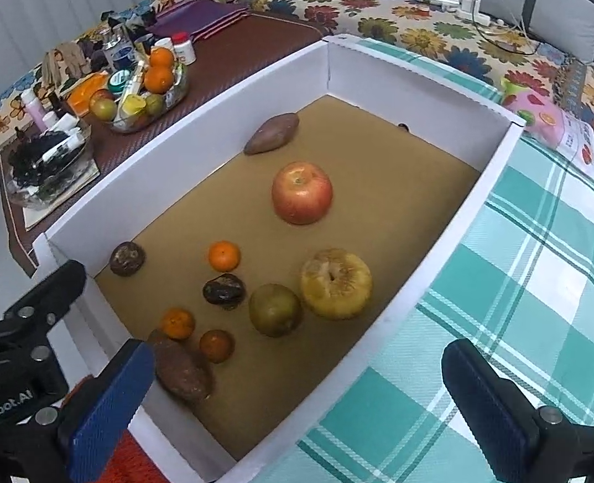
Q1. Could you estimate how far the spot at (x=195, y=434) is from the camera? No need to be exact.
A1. 25 cm

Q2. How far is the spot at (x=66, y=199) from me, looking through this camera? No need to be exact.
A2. 58 cm

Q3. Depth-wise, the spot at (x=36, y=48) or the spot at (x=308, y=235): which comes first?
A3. the spot at (x=308, y=235)

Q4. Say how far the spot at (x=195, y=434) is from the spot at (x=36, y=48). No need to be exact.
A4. 303 cm

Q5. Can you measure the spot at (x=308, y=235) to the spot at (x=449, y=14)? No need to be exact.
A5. 109 cm

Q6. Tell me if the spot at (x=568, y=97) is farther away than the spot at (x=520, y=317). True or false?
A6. true

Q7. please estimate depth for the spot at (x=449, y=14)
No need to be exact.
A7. 92 cm

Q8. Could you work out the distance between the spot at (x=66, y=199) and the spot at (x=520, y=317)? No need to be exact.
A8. 79 cm

